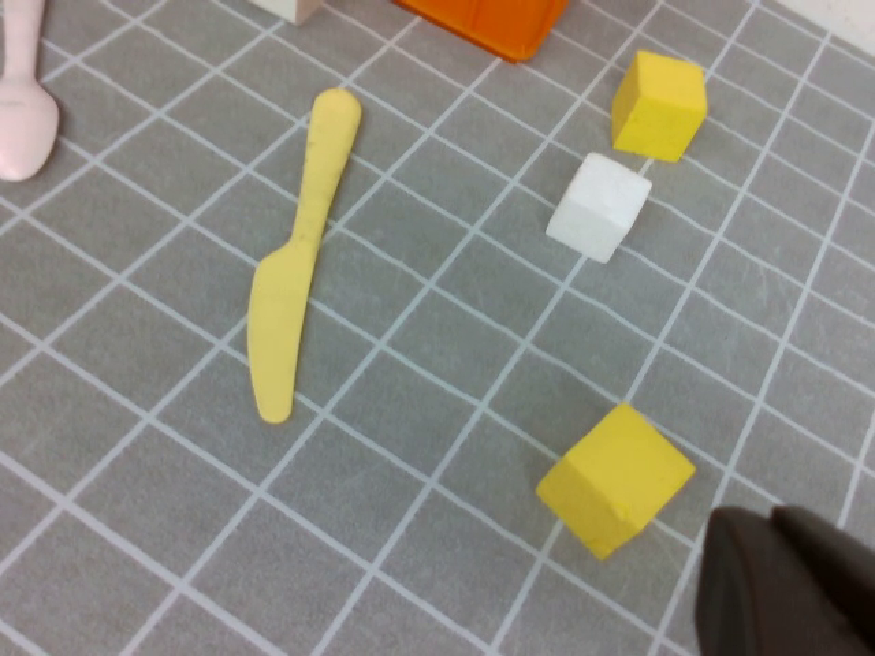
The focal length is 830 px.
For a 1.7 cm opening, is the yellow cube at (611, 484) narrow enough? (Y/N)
N.
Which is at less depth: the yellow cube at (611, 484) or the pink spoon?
Closer: the yellow cube
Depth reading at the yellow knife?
Roughly 34 cm.
